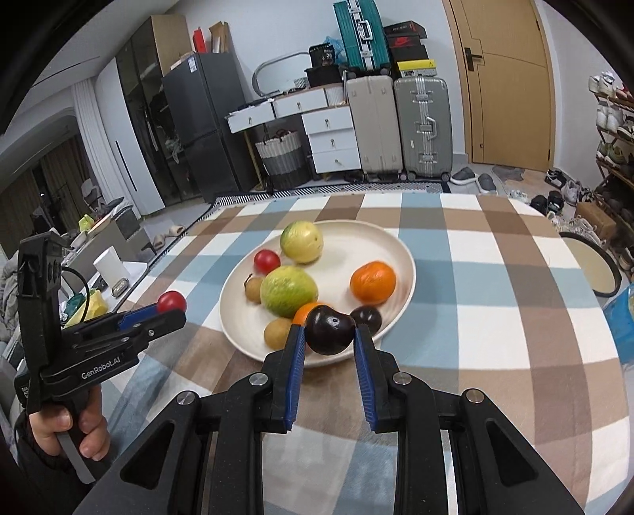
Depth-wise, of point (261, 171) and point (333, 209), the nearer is point (333, 209).
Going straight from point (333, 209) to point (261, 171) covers 1840 mm.
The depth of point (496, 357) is 151 mm.
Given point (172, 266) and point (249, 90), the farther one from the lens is point (249, 90).
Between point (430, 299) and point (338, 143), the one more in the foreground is point (430, 299).
